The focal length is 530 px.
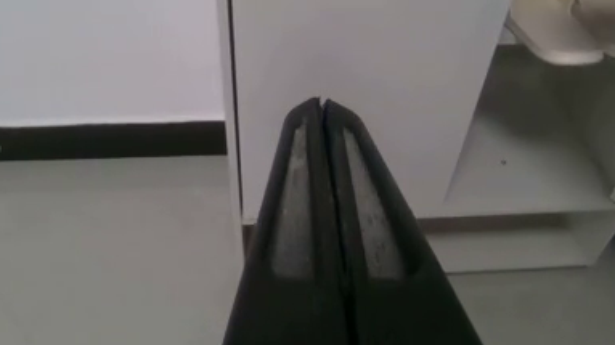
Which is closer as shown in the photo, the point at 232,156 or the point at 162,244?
the point at 232,156

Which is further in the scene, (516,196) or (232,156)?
(516,196)

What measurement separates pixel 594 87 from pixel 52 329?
826mm

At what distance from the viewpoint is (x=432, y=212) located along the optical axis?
69.1 centimetres

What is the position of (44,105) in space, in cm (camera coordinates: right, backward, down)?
(-42.9, -83.2, -11.0)

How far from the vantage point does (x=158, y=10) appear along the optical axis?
0.740 metres

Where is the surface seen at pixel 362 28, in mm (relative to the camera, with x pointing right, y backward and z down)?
(49, -473, -131)

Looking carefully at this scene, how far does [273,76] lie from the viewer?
0.493 meters

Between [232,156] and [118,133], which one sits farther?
[118,133]

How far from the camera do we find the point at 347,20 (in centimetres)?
46.5

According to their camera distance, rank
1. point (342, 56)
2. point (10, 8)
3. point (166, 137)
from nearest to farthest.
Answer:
point (342, 56)
point (10, 8)
point (166, 137)

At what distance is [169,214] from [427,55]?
1.671ft

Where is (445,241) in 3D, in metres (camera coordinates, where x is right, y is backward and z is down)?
(0.205, -0.812, 0.102)

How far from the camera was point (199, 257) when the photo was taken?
2.614 ft

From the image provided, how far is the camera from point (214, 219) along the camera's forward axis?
0.843m

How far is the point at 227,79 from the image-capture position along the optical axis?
47.5 cm

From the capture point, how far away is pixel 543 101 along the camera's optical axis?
33.55 inches

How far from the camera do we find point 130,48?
2.558 feet

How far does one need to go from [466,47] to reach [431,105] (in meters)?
0.072

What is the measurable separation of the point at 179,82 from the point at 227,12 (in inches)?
16.77

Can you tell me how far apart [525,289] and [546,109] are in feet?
0.908

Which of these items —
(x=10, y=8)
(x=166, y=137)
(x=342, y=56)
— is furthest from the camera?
(x=166, y=137)

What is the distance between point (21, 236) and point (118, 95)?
0.868 feet
